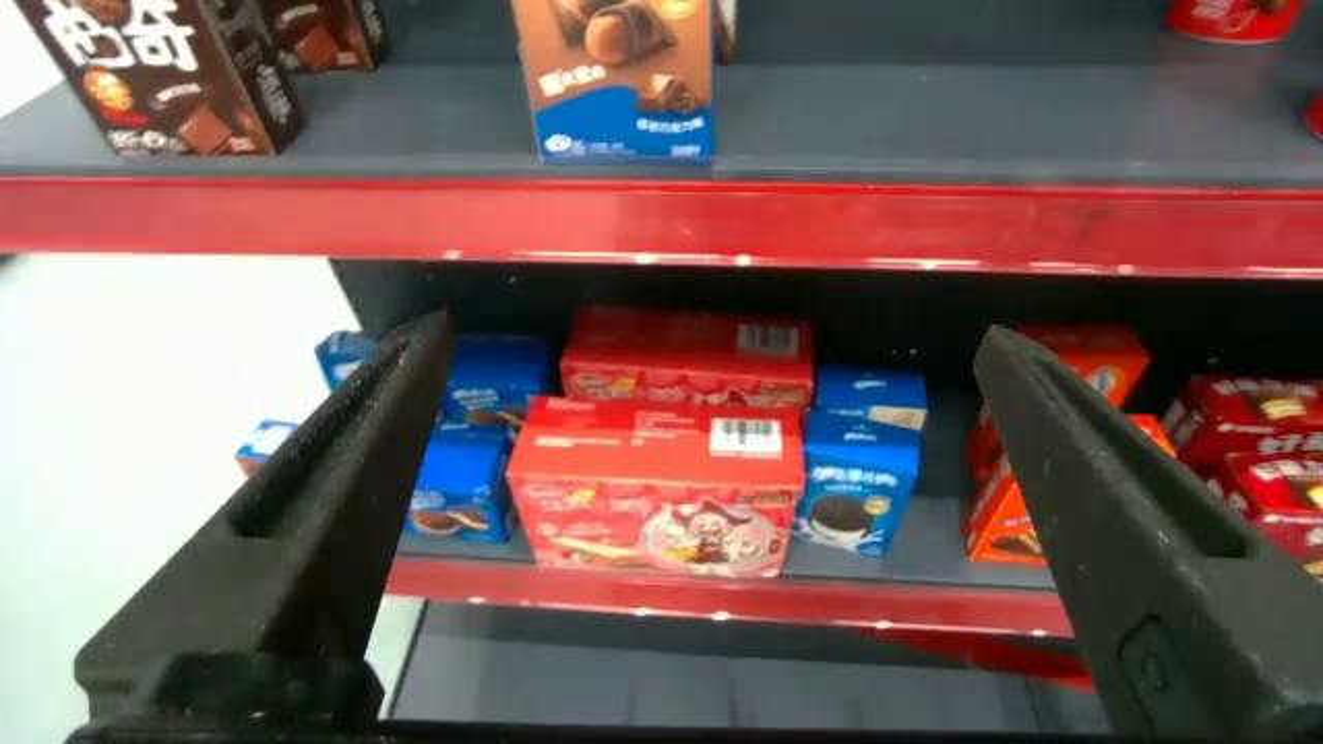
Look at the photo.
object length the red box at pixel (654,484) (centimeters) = 24.9
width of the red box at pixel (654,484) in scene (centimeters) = 16.1
